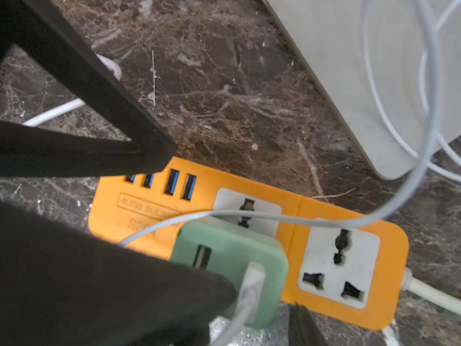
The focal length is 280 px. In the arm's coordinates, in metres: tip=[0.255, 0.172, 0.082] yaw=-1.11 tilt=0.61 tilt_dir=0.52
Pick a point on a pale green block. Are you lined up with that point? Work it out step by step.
Pale green block: pixel (238, 246)
Where the gripper would land, going straight down: (250, 322)
Offset right in the picture ~ -0.004 m
Offset up in the picture ~ 0.024 m
Picture right, in the arm's axes = (cos(yaw), sin(yaw)) = (cos(-1.11), sin(-1.11)) = (0.445, -0.896)
Picture up, in the arm's axes = (-sin(yaw), cos(yaw)) = (0.896, 0.445)
Move = offset right * picture right + offset up * picture up = -0.004 * (0.445, -0.896) + 0.024 * (0.896, 0.445) = (0.020, 0.014) m
New position = tip + move = (0.255, 0.172) + (0.020, 0.014) = (0.275, 0.186) m
Length of the move = sqrt(0.020**2 + 0.014**2) = 0.024 m
Lined up (within 0.02 m)? 0.024 >= 0.02, so no
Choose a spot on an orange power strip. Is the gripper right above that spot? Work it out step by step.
Orange power strip: pixel (139, 200)
Where the gripper would land, going straight down: (250, 322)
Offset right in the picture ~ -0.059 m
Offset up in the picture ~ 0.039 m
Picture right, in the arm's axes = (cos(yaw), sin(yaw)) = (cos(-1.11), sin(-1.11)) = (0.445, -0.896)
Picture up, in the arm's axes = (-sin(yaw), cos(yaw)) = (0.896, 0.445)
Move = offset right * picture right + offset up * picture up = -0.059 * (0.445, -0.896) + 0.039 * (0.896, 0.445) = (0.009, 0.070) m
New position = tip + move = (0.255, 0.172) + (0.009, 0.070) = (0.264, 0.242) m
Length of the move = sqrt(0.009**2 + 0.070**2) = 0.071 m
Lined up (within 0.02 m)? 0.071 >= 0.02, so no
